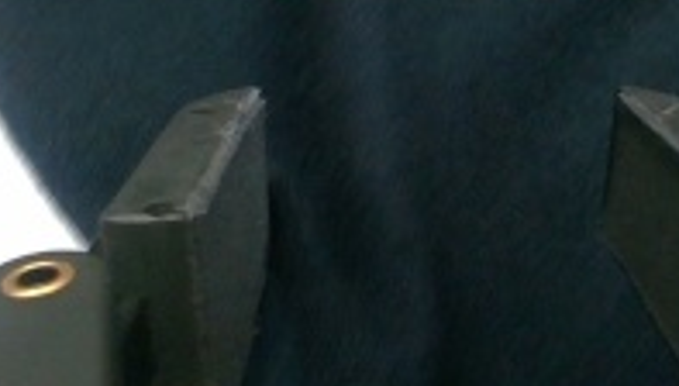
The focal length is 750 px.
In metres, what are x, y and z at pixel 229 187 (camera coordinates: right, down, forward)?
(-0.013, -0.001, 0.092)

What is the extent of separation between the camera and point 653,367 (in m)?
0.143

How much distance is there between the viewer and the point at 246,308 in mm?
99

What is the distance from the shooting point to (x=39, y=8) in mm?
171

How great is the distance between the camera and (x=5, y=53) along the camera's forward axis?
167 millimetres

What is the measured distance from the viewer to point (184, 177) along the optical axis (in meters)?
0.087

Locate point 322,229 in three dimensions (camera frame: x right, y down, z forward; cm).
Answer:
(-0.3, 0.8, 15.6)

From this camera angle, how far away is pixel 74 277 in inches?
3.03

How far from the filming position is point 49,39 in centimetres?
16.8

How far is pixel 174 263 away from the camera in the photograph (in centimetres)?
8.0

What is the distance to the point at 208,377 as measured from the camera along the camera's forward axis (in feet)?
0.274
